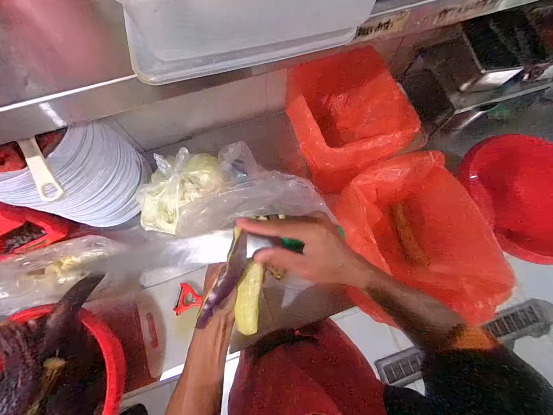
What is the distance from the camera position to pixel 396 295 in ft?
0.966

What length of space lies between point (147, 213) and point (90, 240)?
0.142 meters

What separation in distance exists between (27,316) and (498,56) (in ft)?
3.841

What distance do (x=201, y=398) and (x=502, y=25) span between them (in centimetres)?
93.3

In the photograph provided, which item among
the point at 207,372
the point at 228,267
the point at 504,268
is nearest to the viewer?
the point at 228,267

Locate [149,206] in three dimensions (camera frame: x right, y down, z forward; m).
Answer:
(-0.301, -0.001, 0.575)

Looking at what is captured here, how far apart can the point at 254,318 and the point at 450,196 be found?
1.543 feet

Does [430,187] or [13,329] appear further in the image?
[430,187]

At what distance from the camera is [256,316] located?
301mm

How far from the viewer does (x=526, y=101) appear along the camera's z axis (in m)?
0.835

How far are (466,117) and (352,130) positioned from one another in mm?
352

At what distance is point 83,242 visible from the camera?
563mm

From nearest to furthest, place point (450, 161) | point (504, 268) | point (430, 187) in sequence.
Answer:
point (504, 268)
point (430, 187)
point (450, 161)

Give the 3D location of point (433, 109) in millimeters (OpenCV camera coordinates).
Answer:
(460, -286, 711)

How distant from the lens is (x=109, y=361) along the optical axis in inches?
18.02

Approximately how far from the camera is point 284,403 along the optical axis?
16.55 inches

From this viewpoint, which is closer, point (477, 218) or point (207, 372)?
point (207, 372)

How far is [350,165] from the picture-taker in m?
0.540

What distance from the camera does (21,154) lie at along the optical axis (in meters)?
0.384

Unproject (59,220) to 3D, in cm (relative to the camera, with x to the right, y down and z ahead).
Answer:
(-53.0, 3.2, 59.5)

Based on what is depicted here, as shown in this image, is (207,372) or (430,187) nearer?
(207,372)

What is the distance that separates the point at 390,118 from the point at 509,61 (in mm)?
299

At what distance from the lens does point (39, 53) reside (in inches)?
13.39
